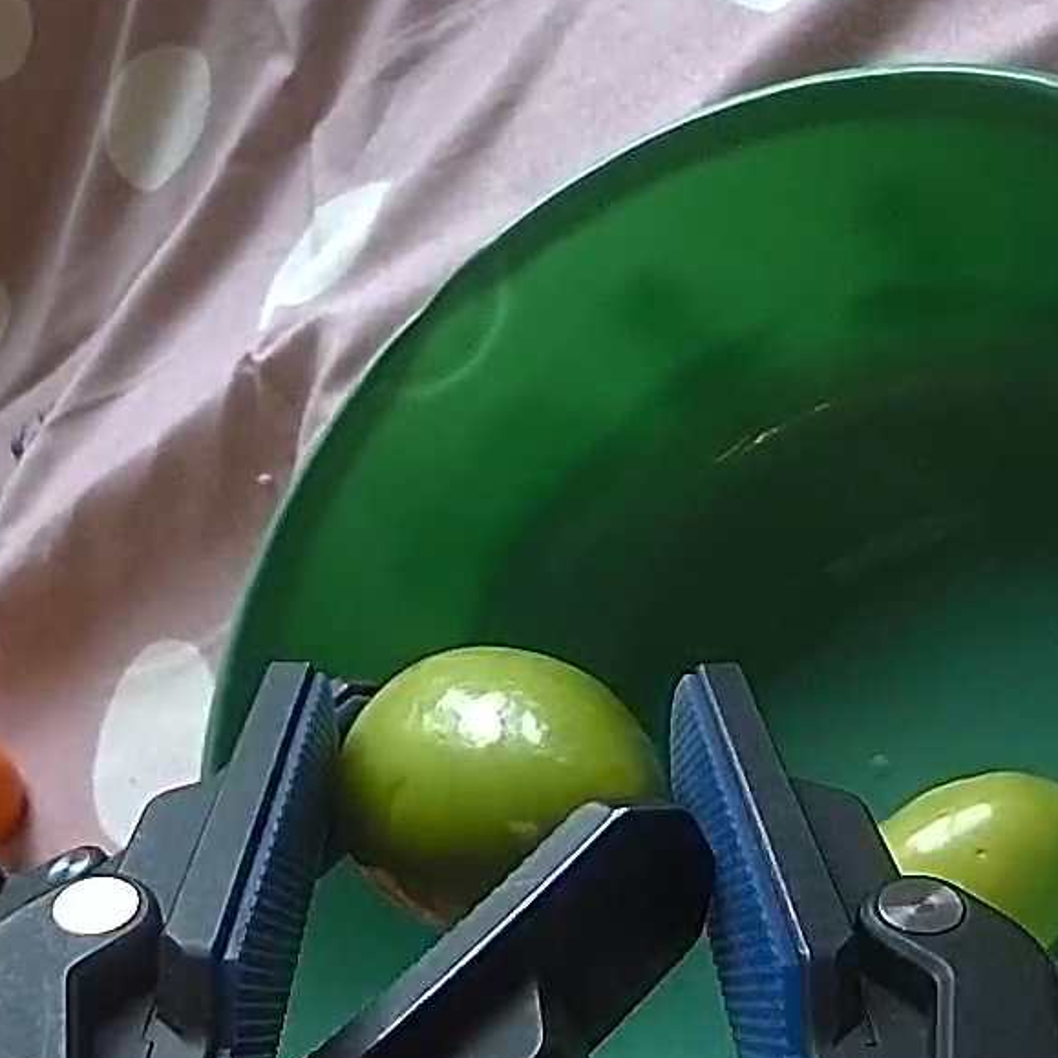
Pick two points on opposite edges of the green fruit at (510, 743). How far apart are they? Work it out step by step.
Physical size ≈ 3.3 cm
Endpoints: (345, 846), (604, 685)
Size in pixels = sqrt((604 - 345)^2 + (846 - 685)^2) = 305 px
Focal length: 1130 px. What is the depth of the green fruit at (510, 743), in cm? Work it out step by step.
Distance from the camera = focal length * physical size / size in pixels = 1130 * 3.3 / 305 = 12.2 cm
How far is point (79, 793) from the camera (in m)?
0.36
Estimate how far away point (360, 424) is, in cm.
22.7
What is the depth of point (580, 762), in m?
0.11
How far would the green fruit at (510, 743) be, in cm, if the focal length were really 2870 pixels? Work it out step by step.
Distance from the camera = focal length * physical size / size in pixels = 2870 * 3.3 / 305 = 31.1 cm
